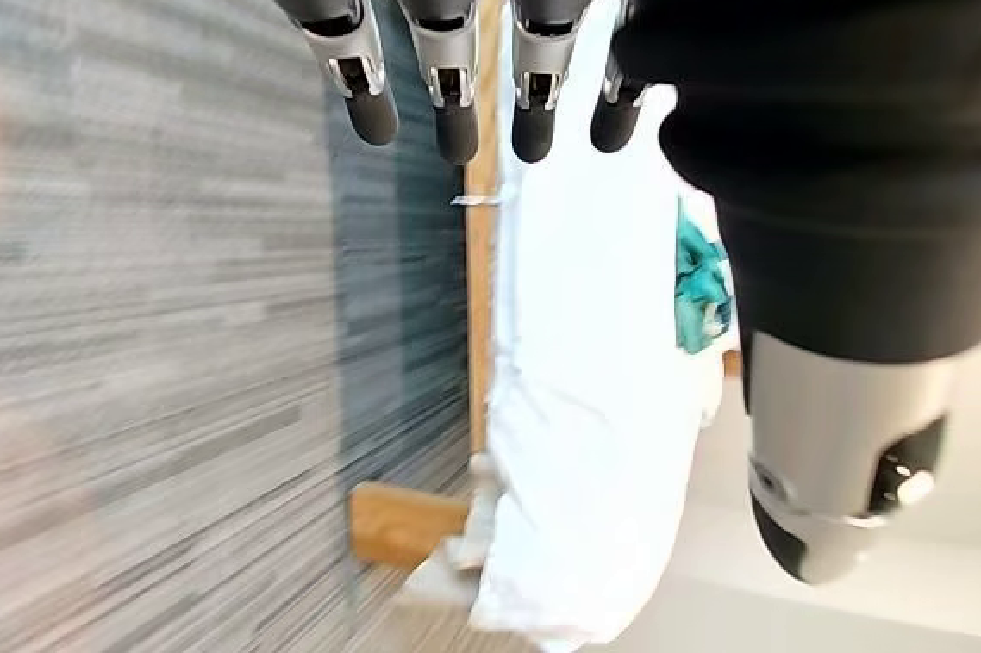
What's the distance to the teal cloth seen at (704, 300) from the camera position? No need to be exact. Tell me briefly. Maybe 0.90 metres.
